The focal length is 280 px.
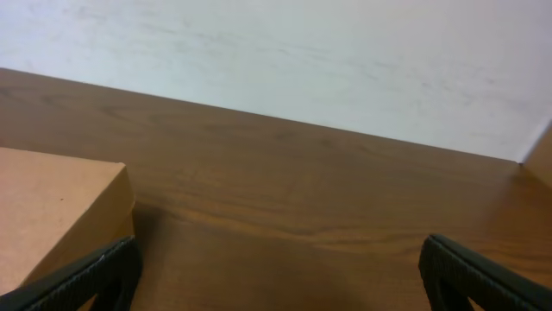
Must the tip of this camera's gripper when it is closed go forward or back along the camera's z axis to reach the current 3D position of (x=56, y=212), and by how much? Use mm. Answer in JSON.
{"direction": "forward", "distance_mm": 84}

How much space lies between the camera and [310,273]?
0.293 metres

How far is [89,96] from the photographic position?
55.6 cm

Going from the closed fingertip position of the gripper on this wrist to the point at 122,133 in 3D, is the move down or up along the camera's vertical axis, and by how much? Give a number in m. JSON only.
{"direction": "up", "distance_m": 0.069}

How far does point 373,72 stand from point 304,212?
0.352 meters

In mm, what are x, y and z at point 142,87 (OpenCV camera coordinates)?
(-280, -142, 596)

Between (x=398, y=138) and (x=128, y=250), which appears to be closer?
(x=128, y=250)

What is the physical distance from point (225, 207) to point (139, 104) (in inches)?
13.48

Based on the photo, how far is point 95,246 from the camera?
0.644ft

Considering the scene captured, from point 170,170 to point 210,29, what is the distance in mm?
293

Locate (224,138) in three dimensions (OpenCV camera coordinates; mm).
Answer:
(-88, -28, 506)

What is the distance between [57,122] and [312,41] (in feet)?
1.546

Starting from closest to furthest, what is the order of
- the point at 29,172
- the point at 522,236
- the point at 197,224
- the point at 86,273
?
the point at 86,273 → the point at 29,172 → the point at 197,224 → the point at 522,236

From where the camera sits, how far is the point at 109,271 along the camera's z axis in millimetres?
79

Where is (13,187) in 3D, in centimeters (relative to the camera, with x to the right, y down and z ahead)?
(-18.0, 2.3, 19.2)

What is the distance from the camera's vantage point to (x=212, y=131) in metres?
0.521

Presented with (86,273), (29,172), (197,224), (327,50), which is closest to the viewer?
(86,273)

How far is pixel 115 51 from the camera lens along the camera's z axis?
1.838 feet

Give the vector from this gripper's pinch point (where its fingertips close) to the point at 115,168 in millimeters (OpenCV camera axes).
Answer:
(-130, -24, 134)

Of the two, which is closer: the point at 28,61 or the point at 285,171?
the point at 285,171

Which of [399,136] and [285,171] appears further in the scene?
[399,136]

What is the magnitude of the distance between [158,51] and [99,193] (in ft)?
1.435

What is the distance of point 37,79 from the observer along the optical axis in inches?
22.83

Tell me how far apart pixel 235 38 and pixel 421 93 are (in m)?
0.400

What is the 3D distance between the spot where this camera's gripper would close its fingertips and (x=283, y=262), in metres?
0.221

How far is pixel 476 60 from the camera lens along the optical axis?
21.65 inches

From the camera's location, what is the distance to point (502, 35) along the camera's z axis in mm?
527
